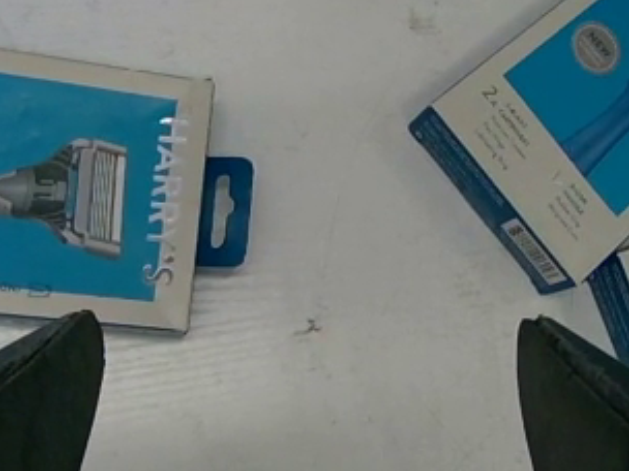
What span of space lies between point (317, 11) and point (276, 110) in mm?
59

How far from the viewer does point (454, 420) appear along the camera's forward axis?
0.39 metres

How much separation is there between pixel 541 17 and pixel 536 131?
0.203ft

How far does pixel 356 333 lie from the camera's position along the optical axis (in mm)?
389

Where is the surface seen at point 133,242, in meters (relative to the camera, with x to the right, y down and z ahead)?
(-0.075, 0.003, 0.342)

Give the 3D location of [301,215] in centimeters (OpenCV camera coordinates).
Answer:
(-0.6, -0.9, 39.5)

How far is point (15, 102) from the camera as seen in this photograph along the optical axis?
343mm

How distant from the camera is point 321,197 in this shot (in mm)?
399

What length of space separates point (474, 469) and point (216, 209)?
0.17m

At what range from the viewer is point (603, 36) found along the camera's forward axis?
1.353 feet

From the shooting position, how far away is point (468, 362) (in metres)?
0.40

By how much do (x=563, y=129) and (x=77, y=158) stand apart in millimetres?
229

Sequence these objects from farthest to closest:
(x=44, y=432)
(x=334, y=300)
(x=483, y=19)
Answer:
1. (x=483, y=19)
2. (x=334, y=300)
3. (x=44, y=432)

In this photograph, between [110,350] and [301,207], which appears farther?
[301,207]

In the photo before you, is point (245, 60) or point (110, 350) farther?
point (245, 60)

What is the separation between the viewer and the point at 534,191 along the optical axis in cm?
38.6

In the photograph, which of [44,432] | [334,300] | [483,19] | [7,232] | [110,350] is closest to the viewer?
[44,432]

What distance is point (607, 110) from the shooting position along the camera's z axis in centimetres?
40.4

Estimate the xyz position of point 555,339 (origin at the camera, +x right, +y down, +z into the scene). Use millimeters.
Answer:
(38, 17, 128)

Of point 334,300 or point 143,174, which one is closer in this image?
point 143,174

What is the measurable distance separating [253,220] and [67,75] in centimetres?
10.5

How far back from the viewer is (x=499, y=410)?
397 mm

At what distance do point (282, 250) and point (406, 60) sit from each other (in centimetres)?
12.2
